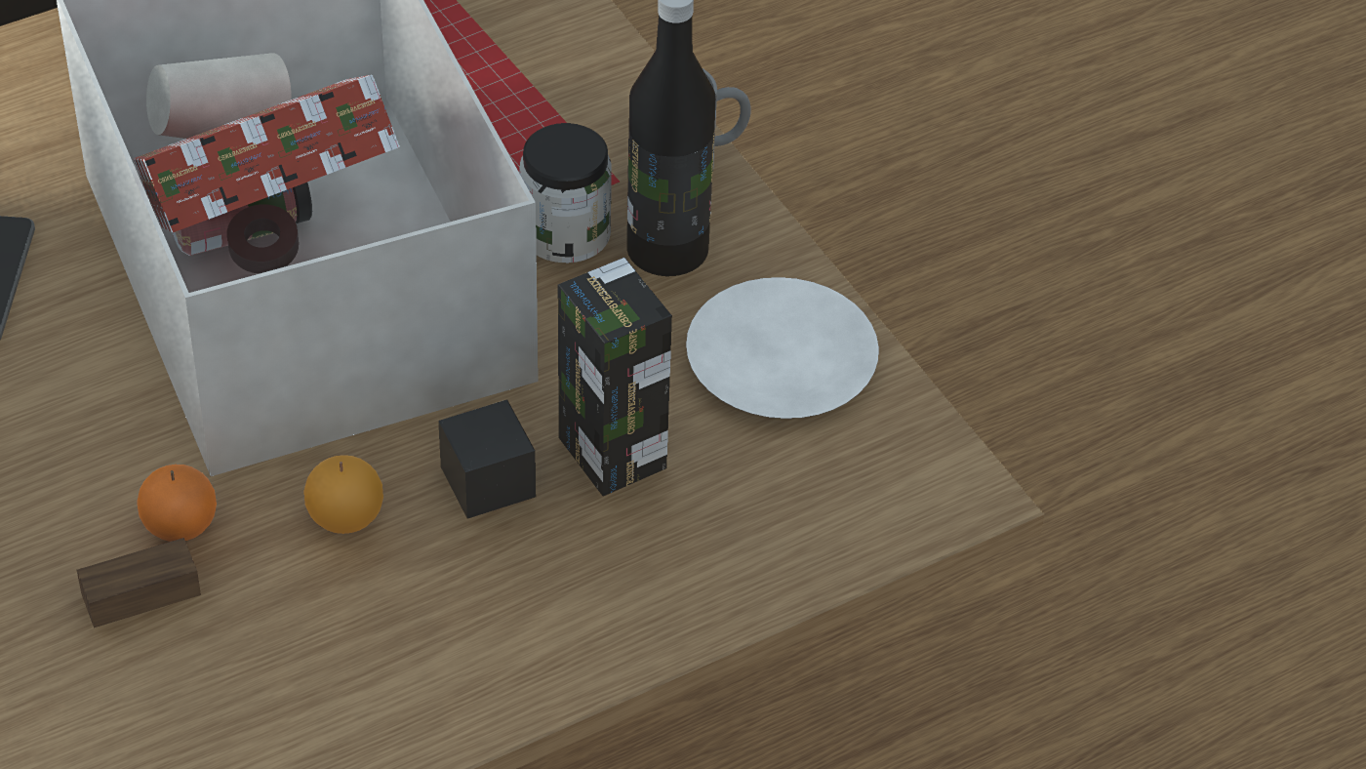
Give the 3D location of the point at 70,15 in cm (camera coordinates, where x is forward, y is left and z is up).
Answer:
(261.2, 54.5, 32.9)

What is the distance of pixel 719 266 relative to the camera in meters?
2.699

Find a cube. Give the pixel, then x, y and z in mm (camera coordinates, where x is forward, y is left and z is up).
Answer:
(487, 459), at (2452, 163, -62)

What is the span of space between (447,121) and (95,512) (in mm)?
470

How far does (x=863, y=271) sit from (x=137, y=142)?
115.5 cm

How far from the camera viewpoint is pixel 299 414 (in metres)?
2.501

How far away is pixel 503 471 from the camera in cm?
246.3

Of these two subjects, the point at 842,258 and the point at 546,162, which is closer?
the point at 546,162

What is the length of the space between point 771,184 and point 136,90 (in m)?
1.202

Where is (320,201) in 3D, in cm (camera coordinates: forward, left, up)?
(273.8, 33.8, 17.1)

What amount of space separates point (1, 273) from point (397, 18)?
42.8cm

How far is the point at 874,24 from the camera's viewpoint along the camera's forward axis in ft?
12.960

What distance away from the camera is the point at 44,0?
3.189 m

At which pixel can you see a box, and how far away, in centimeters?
[614, 376], 240.3 centimeters

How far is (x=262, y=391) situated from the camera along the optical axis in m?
2.464

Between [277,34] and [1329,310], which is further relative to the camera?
[1329,310]

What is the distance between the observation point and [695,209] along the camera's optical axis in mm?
2636

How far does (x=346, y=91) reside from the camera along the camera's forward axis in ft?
8.067
